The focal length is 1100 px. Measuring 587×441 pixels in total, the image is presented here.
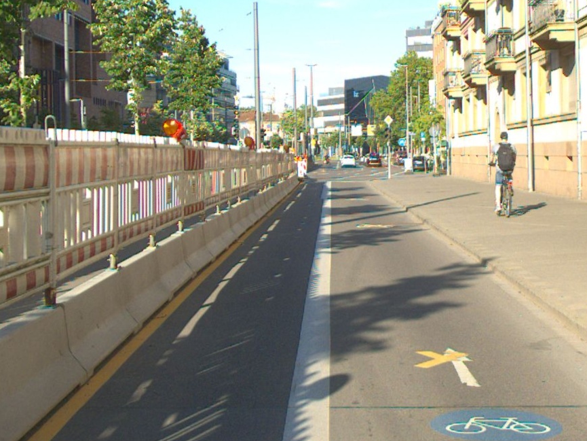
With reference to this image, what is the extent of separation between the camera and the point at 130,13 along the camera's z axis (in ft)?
88.0

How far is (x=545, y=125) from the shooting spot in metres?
35.0

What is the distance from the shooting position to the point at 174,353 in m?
8.28

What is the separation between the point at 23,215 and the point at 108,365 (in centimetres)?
162

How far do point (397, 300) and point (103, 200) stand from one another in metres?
3.43

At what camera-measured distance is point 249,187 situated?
2438 centimetres

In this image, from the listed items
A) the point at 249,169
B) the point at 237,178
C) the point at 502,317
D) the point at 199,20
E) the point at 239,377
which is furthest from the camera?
the point at 199,20

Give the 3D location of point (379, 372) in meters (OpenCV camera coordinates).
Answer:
(0.59, 0.99, 7.57)

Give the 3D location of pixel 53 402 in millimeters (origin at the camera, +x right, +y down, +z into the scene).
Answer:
(-1357, 980, 6424)

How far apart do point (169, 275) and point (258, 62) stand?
52615mm

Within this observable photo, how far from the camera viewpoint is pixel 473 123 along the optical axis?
54.8 m

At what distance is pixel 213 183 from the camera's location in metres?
17.0

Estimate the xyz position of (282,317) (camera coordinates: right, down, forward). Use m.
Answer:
(-0.09, 0.82, 9.89)

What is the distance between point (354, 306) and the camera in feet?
34.8

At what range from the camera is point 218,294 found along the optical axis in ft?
37.8

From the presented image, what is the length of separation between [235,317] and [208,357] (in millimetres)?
1831

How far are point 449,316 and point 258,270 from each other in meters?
4.16

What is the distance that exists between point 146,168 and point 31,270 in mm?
4302

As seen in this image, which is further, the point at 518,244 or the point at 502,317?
the point at 518,244

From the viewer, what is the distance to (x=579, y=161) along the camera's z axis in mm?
29618

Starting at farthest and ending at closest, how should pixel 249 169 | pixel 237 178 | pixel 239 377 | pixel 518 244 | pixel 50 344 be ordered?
1. pixel 249 169
2. pixel 237 178
3. pixel 518 244
4. pixel 239 377
5. pixel 50 344

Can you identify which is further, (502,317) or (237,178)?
(237,178)

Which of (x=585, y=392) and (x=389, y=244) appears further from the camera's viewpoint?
(x=389, y=244)
